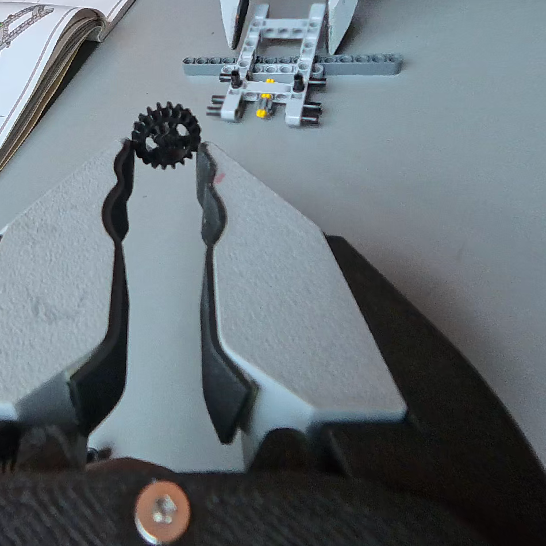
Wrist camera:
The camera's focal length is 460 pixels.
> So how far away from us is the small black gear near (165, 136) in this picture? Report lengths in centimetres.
Roughly 12.6 cm from the viewpoint.
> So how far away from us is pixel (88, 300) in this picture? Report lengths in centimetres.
Roughly 7.7 cm from the viewpoint.
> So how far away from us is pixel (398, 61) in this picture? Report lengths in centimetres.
Roughly 24.2 cm from the viewpoint.
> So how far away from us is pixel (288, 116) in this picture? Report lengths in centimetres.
Roughly 22.8 cm from the viewpoint.
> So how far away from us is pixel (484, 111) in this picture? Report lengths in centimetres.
Roughly 23.5 cm from the viewpoint.
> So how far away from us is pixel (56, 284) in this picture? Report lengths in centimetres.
Roughly 7.8 cm from the viewpoint.
